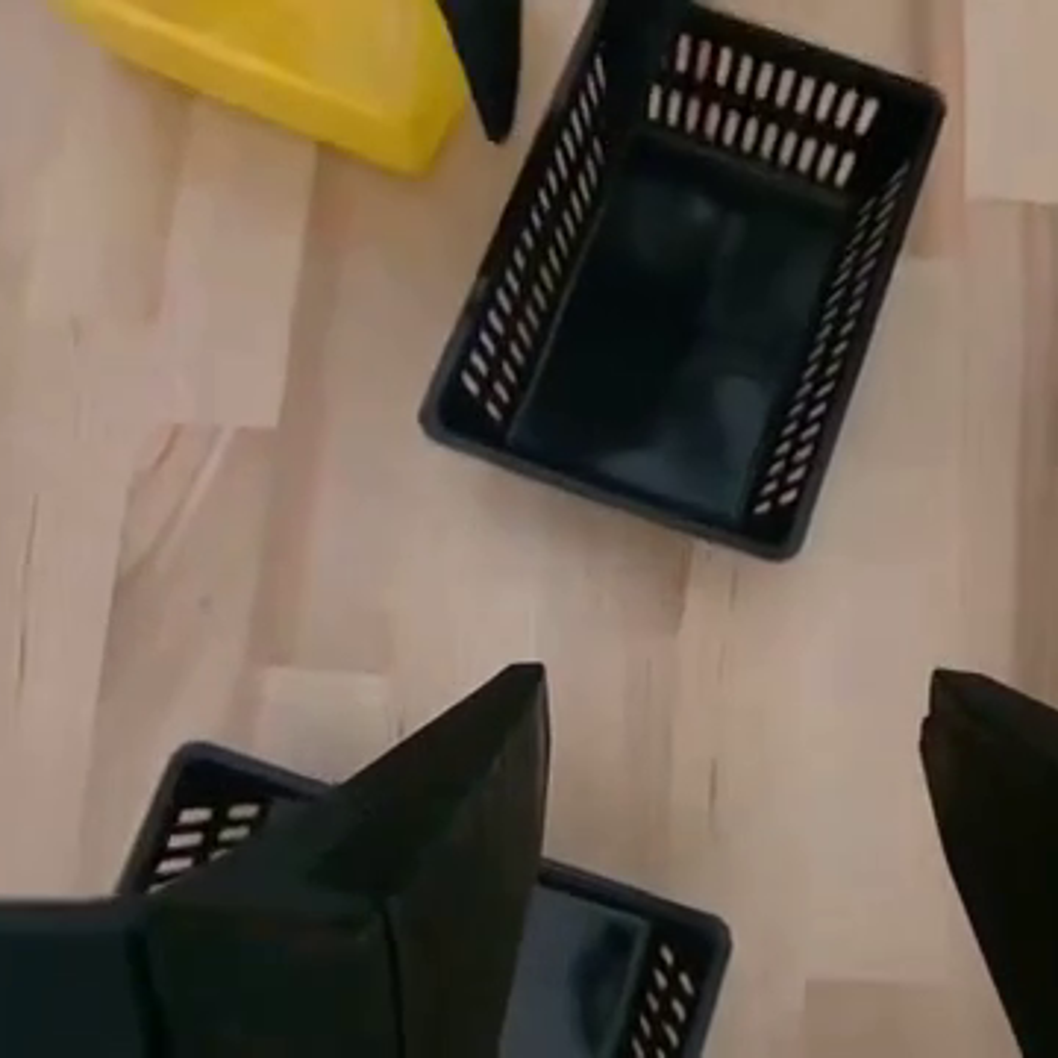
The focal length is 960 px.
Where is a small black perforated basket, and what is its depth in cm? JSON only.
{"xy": [683, 277], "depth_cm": 33.2}
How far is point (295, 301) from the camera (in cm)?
32.5
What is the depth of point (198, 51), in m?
0.293
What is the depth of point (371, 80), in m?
0.340
